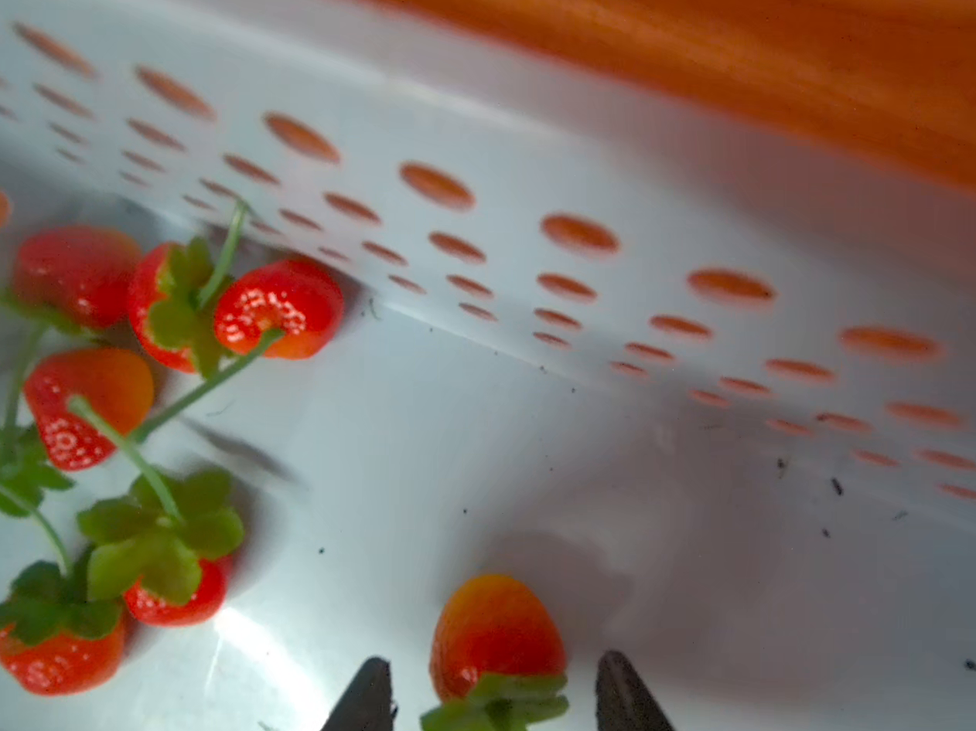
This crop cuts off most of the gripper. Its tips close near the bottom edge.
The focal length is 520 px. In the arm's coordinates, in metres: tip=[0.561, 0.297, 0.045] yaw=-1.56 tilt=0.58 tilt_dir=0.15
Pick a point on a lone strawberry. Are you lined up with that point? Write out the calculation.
Lone strawberry: at (494, 626)
Spot straight below the gripper: (502, 678)
Gap right in the picture ≈ -0.002 m
Gap up in the picture ≈ 0.008 m
Picture right, in the arm's axes = (cos(yaw), sin(yaw)) = (cos(-1.56), sin(-1.56)) = (0.011, -1.000)
Picture up, in the arm's axes = (-sin(yaw), cos(yaw)) = (1.000, 0.011)
Move = gap right × picture right + gap up × picture up = -0.002 × (0.011, -1.000) + 0.008 × (1.000, 0.011) = (0.008, 0.002) m
New position = tip + move = (0.561, 0.297) + (0.008, 0.002) = (0.569, 0.299) m
Distance to move = √(0.008² + 0.002²) = 0.008 m
Lined up (within 0.02 m)? 0.008 < 0.02, so yes
